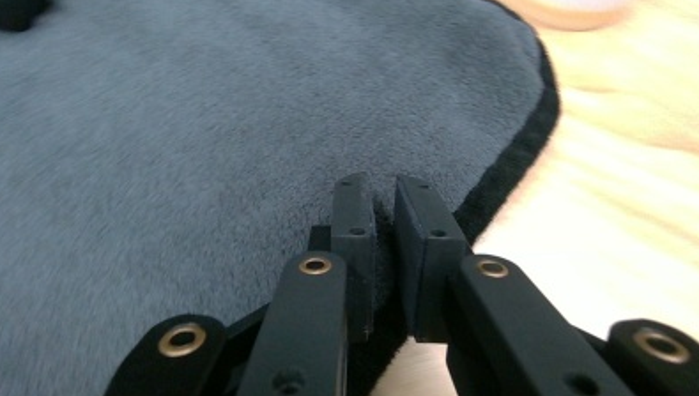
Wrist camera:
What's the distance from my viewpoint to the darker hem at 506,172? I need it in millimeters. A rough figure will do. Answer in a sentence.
Its depth is about 107 mm.

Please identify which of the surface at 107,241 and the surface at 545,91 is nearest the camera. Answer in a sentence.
The surface at 107,241 is nearer.

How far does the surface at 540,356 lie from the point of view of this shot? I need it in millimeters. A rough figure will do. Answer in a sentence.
The camera is 49 mm from the surface at 540,356.

